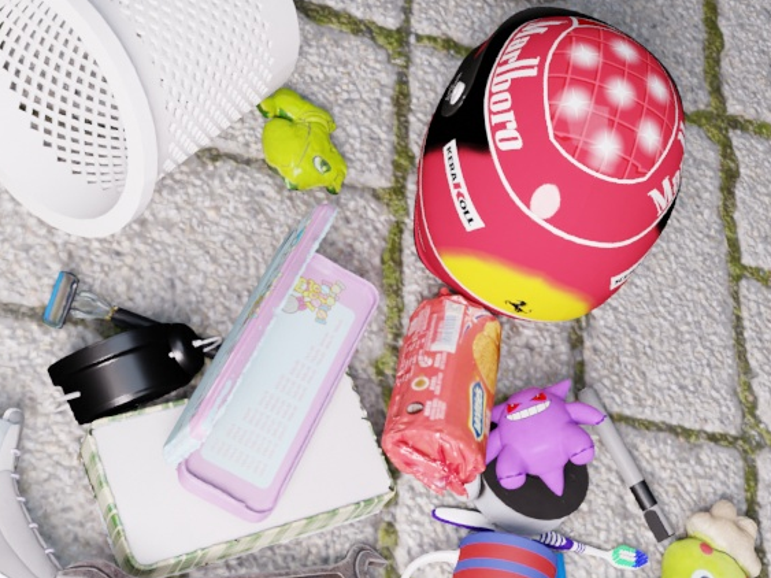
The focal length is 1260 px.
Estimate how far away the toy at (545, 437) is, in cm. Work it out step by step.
Edge pixels: (490, 416), (606, 416)
Physical size across the line of sight ≈ 8.7 cm
Apparent size = 606 − 490 = 116 px
Distance = focal length × physical size / apparent size = 1260 × 8.7 / 116 = 94.5 cm
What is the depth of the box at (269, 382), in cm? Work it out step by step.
Edge pixels: (332, 206), (181, 485)
Physical size across the line of sight ≈ 21.8 cm
Apparent size = √((332 − 181)² + (485 − 206)²) = 317 px
Distance = focal length × physical size / apparent size = 1260 × 21.8 / 317 = 86.6 cm
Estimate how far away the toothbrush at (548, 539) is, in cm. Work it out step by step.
Edge pixels: (433, 509), (648, 562)
Physical size across the line of sight ≈ 17.4 cm
Apparent size = √((648 − 433)² + (562 − 509)²) = 221 px
Distance = focal length × physical size / apparent size = 1260 × 17.4 / 221 = 99.2 cm
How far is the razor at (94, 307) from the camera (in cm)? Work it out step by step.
Edge pixels: (52, 288), (213, 357)
Physical size across the line of sight ≈ 12.9 cm
Apparent size = √((213 − 52)² + (357 − 288)²) = 175 px
Distance = focal length × physical size / apparent size = 1260 × 12.9 / 175 = 92.9 cm
